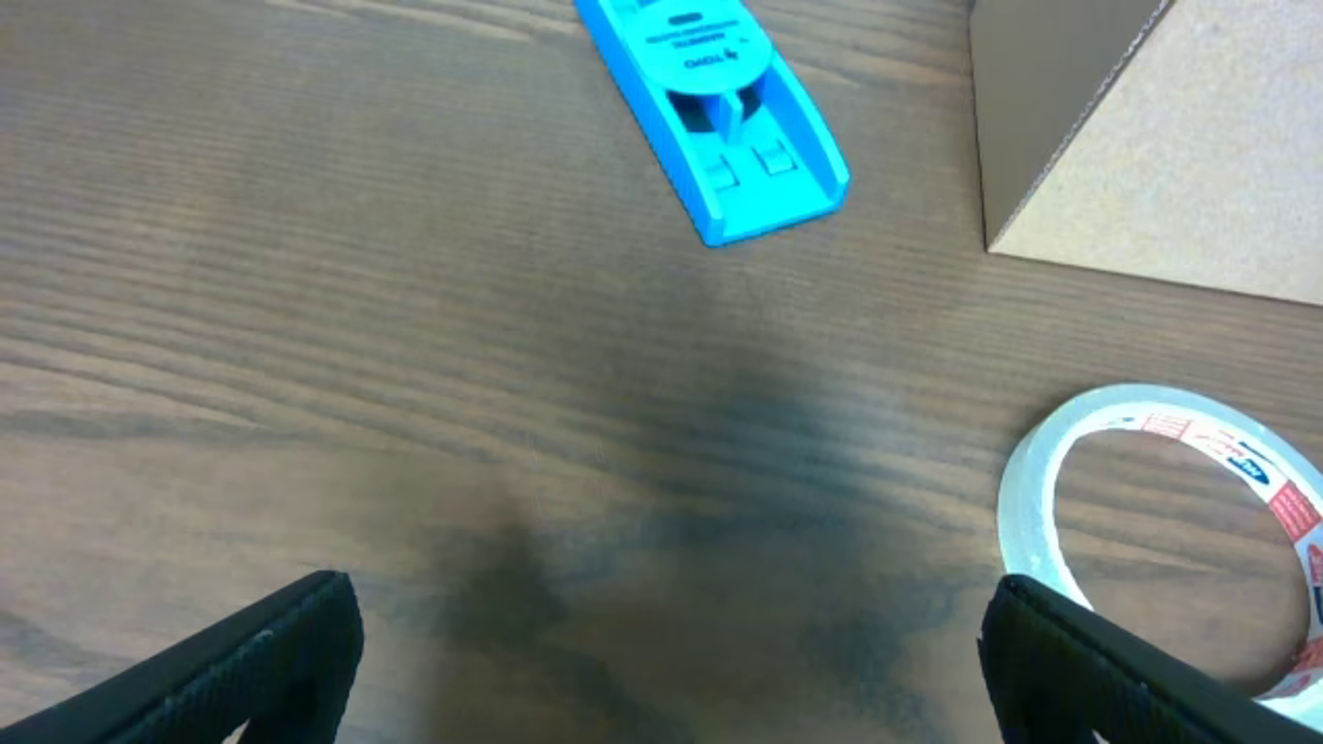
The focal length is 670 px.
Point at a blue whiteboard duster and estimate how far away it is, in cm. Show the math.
Location: (728, 116)
Edge pixels: (647, 138), (784, 62)
Apparent size = sqrt((784 - 647)^2 + (138 - 62)^2) = 157 px
True size ≈ 5.5 cm
Depth = focal length * true size / apparent size = 670 * 5.5 / 157 = 23.5 cm
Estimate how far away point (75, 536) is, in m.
0.171
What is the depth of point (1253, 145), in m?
0.173
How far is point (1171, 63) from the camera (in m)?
0.160
